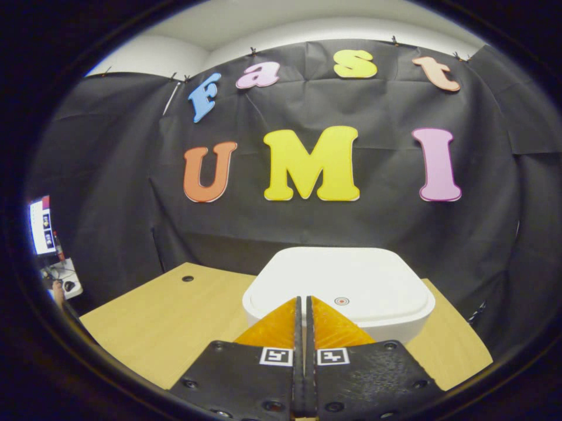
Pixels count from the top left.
<question>Depth of the point at [315, 204] from the viewer? A rough figure will do.</question>
<answer>64 cm</answer>
<question>Judge whether the point at [324, 85] lies more than 32 cm away from the camera. (yes/no)</question>
<answer>yes</answer>
<question>How far apart, point to point, are the point at [440, 280] and the point at [200, 122]? A rough figure will do.</question>
<answer>137 cm</answer>
<question>At what distance from the camera does the point at [235, 287] appear? A rough figure will do.</question>
<answer>65 cm</answer>
<question>How much distance separates the camera from the point at [440, 280]? A rough figure will do.</question>
<answer>48 cm</answer>
<question>Of the point at [367, 256] and the point at [389, 103], which has the smaller depth?</question>
<answer>the point at [367, 256]</answer>
